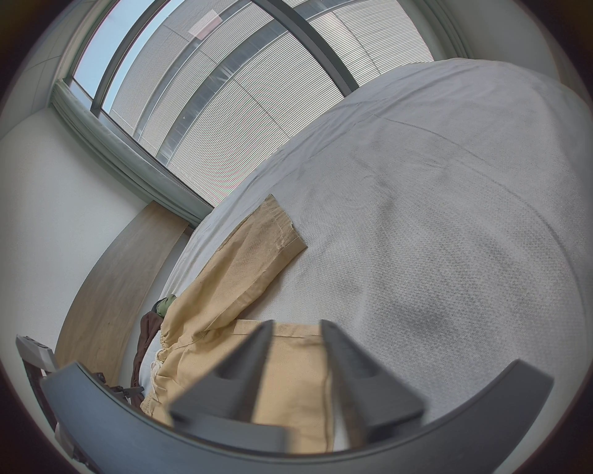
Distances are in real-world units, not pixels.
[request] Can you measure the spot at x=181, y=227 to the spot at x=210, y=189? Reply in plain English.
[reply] Straight-line distance, the spot at x=181, y=227 to the spot at x=210, y=189: 42.3 cm.
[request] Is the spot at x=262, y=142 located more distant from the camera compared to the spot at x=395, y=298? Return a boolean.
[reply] True
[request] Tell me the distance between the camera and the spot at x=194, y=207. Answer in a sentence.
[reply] The distance from the camera to the spot at x=194, y=207 comes out to 117.7 cm.
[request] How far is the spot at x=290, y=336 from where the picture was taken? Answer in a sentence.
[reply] In this image, the depth of the spot at x=290, y=336 is roughly 10.9 cm.
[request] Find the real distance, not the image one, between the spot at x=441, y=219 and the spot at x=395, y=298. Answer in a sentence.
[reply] As the crow flies, the spot at x=441, y=219 to the spot at x=395, y=298 is 6.6 cm.
